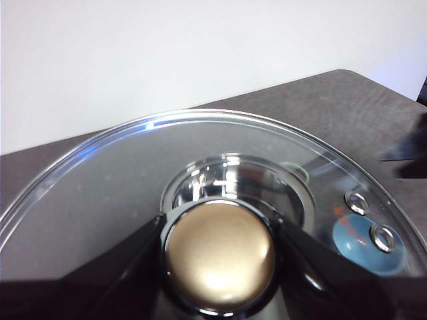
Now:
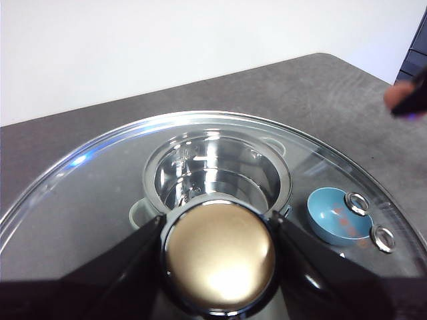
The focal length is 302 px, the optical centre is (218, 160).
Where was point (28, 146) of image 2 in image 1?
hidden
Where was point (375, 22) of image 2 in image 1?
[397, 37]
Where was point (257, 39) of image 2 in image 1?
[275, 58]
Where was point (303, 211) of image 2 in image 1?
[329, 242]
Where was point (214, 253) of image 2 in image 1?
moved
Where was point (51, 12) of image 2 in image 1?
[72, 38]
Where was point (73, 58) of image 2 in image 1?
[93, 82]
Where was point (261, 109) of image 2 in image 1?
hidden
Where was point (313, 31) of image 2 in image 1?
[333, 48]
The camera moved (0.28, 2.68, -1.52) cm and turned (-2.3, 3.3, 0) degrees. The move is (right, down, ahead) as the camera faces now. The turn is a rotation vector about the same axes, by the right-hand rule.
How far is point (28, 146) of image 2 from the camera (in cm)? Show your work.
Same point in image 1: hidden, so can't triangulate
Depth ≈ 72.1 cm
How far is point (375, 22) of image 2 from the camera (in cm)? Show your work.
Same point in image 1: (397, 37)
Lens distortion: small
Corrected for the turn = (397, 37) rotated by (2.3, -3.3, 0) degrees = (377, 27)
Shift in y = 27 - 22 = 5 px, too small to triangulate
Depth ≈ 126.8 cm
